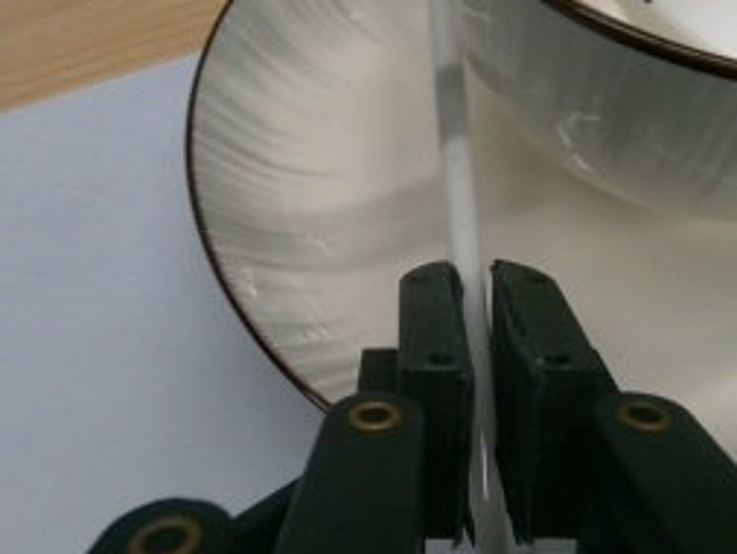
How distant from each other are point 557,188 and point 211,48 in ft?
0.274

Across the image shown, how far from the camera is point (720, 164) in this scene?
8.8cm

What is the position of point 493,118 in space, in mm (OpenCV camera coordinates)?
(31, -39, 155)

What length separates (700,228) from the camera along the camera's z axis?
0.443ft

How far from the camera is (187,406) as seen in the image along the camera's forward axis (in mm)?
138

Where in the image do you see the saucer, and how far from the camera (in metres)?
[316, 193], 0.146 metres

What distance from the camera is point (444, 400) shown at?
7.6cm

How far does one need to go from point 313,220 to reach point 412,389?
0.073 metres

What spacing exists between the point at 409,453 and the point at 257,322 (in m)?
0.052

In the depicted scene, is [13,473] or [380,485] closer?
[380,485]

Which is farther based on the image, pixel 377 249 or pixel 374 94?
pixel 374 94

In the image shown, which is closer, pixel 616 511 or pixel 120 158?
pixel 616 511

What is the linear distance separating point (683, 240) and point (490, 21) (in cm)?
7.1

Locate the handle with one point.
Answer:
(458, 179)

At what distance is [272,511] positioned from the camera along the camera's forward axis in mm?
66

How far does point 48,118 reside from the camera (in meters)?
0.182

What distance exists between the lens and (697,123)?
0.270 ft

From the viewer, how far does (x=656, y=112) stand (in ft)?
0.274

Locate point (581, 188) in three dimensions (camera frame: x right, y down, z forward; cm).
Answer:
(4.9, -2.1, 14.3)
